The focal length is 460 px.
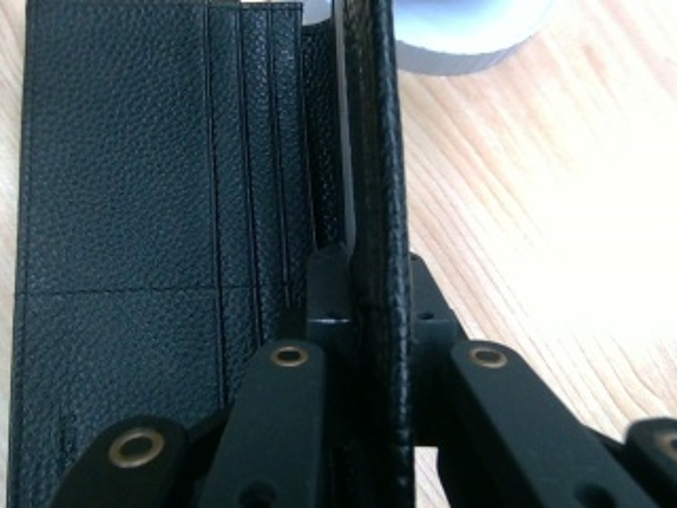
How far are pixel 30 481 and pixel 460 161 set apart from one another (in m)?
0.179

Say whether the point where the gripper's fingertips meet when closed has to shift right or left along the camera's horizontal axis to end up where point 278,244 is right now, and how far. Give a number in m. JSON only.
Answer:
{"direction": "left", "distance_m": 0.023}

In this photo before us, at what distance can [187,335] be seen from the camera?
0.116 m

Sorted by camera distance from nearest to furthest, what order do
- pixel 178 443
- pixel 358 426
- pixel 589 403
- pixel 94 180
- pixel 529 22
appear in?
pixel 178 443 → pixel 358 426 → pixel 94 180 → pixel 589 403 → pixel 529 22

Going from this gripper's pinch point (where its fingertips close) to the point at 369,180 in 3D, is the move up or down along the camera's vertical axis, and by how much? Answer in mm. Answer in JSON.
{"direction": "up", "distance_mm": 19}

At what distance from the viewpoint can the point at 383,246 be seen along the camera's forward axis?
7.5cm

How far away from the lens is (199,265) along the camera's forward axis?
12.4cm

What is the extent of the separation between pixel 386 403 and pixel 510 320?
132mm

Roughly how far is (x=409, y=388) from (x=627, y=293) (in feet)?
0.616

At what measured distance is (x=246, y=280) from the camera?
12.7cm

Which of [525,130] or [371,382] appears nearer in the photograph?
[371,382]

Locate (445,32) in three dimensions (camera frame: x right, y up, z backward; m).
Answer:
(0.045, 0.093, -0.194)

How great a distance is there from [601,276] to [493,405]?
7.07 inches

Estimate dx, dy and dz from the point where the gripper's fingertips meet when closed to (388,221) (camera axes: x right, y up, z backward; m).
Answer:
(0.003, 0.012, 0.038)

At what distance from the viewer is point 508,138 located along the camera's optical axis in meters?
0.211

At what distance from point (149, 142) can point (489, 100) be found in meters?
0.153

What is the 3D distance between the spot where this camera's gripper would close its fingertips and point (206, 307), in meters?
0.041

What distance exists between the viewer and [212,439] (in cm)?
6.3

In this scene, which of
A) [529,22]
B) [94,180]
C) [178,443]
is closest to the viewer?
[178,443]

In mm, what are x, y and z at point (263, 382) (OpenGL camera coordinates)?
(-11, -18, -66)

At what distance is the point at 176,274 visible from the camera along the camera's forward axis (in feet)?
0.396

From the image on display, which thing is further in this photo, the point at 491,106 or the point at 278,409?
the point at 491,106

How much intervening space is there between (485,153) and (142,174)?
144 millimetres

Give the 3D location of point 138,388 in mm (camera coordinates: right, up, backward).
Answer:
(-48, -32, -108)

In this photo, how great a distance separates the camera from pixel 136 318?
0.113 m

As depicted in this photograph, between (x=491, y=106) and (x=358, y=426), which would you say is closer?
(x=358, y=426)

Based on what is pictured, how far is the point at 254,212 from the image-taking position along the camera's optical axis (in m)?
0.135
